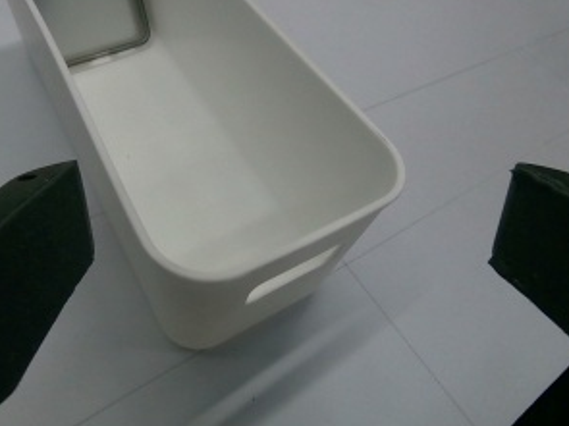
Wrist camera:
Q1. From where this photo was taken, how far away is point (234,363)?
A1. Looks like 7.7 inches.

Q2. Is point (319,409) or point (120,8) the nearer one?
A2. Point (319,409) is the nearer one.

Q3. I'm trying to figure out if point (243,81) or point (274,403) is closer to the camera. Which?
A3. That would be point (274,403).

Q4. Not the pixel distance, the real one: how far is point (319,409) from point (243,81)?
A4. About 6.7 inches, straight-line.

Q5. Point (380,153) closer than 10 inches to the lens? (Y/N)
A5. Y

